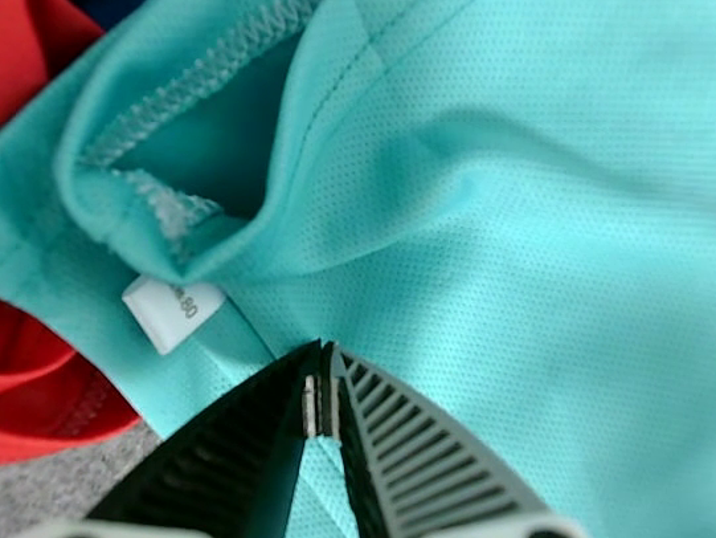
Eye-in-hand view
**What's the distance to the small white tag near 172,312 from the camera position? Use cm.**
10.5 centimetres

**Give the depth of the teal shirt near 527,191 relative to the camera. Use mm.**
124 millimetres

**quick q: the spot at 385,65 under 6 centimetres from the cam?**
nope

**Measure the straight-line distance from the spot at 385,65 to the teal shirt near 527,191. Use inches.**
1.5 inches

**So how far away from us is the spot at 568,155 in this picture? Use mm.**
126 millimetres

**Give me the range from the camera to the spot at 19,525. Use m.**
0.132 metres

